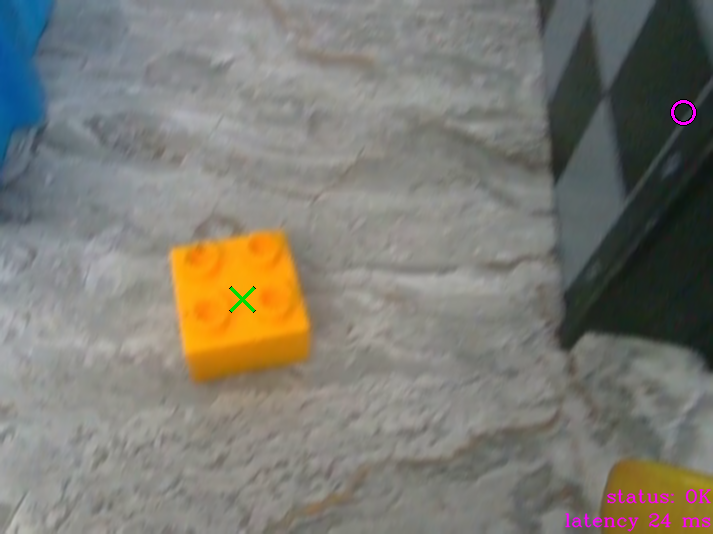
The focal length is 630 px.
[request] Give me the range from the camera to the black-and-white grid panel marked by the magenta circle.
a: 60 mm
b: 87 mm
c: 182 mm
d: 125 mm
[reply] d
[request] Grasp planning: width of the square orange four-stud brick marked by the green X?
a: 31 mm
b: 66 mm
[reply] a
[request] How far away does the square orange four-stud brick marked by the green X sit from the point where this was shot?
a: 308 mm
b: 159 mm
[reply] b
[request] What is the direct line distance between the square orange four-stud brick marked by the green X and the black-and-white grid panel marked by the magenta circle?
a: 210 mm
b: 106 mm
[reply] b
